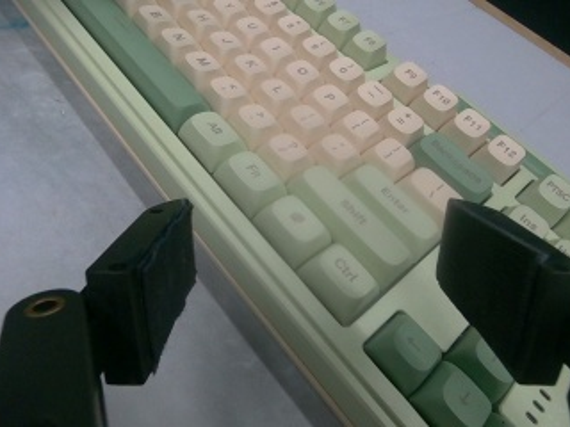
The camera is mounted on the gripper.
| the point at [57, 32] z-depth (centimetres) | 17.0 |
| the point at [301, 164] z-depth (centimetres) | 14.5 |
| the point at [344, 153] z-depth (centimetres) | 15.2 |
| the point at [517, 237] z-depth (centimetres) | 7.6 |
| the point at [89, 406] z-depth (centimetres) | 4.8 |
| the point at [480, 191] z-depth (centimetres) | 15.4 |
